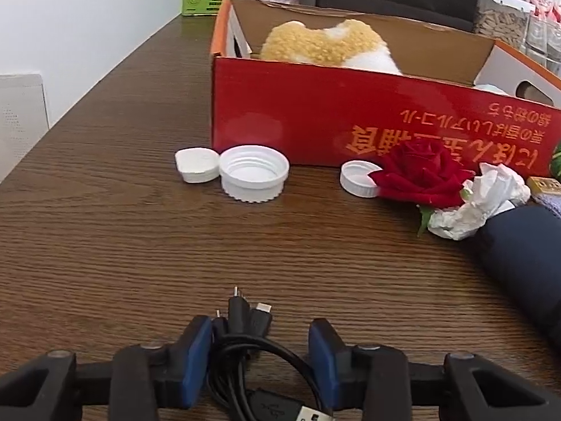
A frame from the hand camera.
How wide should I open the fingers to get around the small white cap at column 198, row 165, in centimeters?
It's about 2.6 centimeters across.
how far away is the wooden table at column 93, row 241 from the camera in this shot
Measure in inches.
It's about 8.4 inches away.
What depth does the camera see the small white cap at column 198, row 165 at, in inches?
About 9.9 inches.
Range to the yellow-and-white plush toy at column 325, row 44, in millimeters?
Roughly 310 millimeters.
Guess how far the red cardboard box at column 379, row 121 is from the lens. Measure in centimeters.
That's 25.7 centimeters.
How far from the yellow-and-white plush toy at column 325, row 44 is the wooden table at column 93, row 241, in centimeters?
About 22.5 centimeters.
